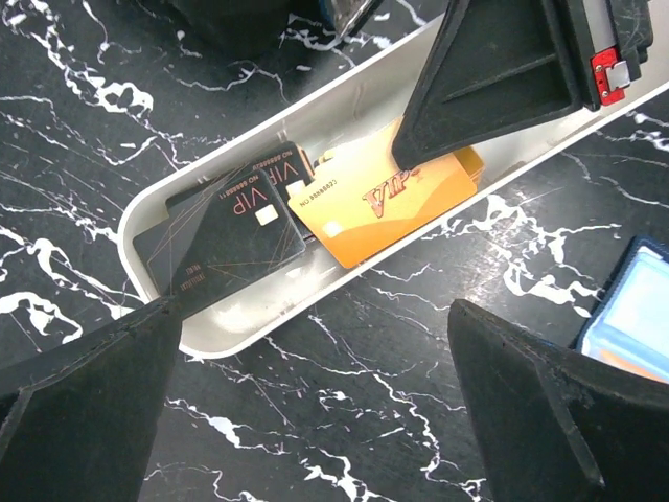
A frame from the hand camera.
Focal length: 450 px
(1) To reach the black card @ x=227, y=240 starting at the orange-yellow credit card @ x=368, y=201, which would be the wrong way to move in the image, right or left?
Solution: Right.
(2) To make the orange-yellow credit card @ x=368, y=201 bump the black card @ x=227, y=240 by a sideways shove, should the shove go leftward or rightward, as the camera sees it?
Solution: Leftward.
